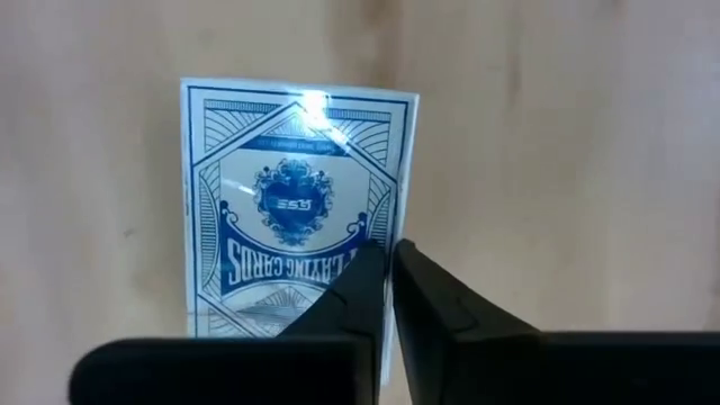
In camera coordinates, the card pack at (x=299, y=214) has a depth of 101 mm.
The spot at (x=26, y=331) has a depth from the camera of 131 mm.
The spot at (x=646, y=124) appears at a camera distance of 97 mm.
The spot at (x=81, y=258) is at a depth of 121 mm.
